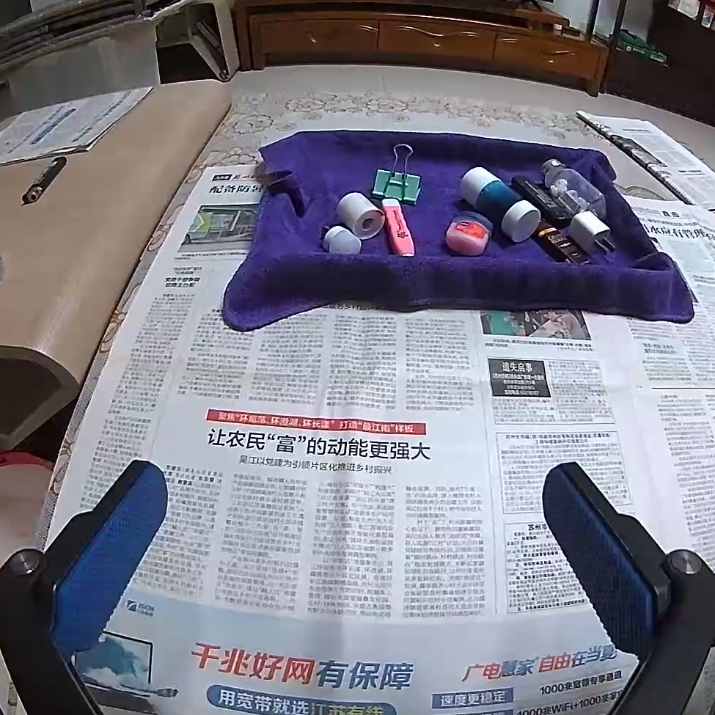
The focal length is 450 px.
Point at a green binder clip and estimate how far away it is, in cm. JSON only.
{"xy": [397, 183], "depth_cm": 40.5}
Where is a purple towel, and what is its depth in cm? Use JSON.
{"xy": [287, 276], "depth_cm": 31.3}
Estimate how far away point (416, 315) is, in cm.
32.5
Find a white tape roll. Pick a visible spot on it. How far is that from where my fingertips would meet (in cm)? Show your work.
Where the fingertips would meet: pixel (354, 455), depth ≈ 13.1 cm
White tape roll: pixel (360, 216), depth ≈ 35.5 cm
Ahead = object depth − fingertip depth = 35.5 − 13.1 = 22.4 cm
Right of the fingertips ≈ 0.4 cm
Down from the fingertips ≈ -13.3 cm
Total distance = √(ahead² + right² + down²) = √(22.4² + 0.4² + (-13.3)²) = 26.1 cm
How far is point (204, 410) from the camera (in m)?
0.27
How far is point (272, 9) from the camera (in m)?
1.71
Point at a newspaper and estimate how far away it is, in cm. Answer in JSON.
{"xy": [356, 593], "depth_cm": 20.6}
